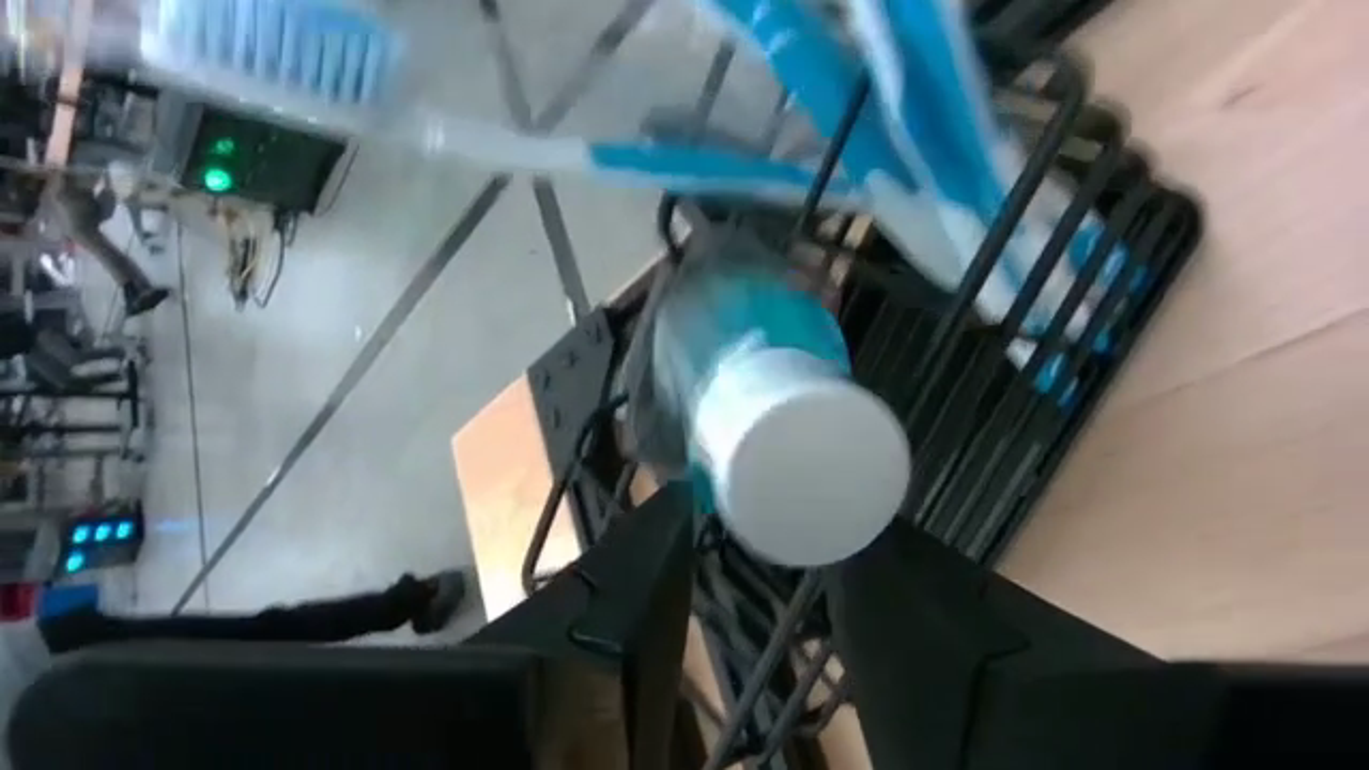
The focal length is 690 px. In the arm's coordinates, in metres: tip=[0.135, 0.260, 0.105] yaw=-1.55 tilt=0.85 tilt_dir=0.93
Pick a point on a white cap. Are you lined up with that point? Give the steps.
White cap: pixel (803, 463)
Spot straight below the gripper: (985, 498)
Error right in the picture: about 0.026 m (as if seen from straight overhead; perspective puts the point's pixel left of the landing spot)
Error up in the picture: about 0.007 m
Picture right, in the arm's axes = (cos(yaw), sin(yaw)) = (cos(-1.55), sin(-1.55)) = (0.021, -1.000)
Picture up, in the arm's axes = (-sin(yaw), cos(yaw)) = (1.000, 0.021)
Move = error right * picture right + error up * picture up = 0.026 * (0.021, -1.000) + 0.007 * (1.000, 0.021) = (0.008, -0.026) m
Target = tip + move = (0.135, 0.260) + (0.008, -0.026) = (0.143, 0.234) m
Length of the move = sqrt(0.008^2 + (-0.026)^2) = 0.027 m
Lined up (within 0.02 m)? 0.027 >= 0.02, so no
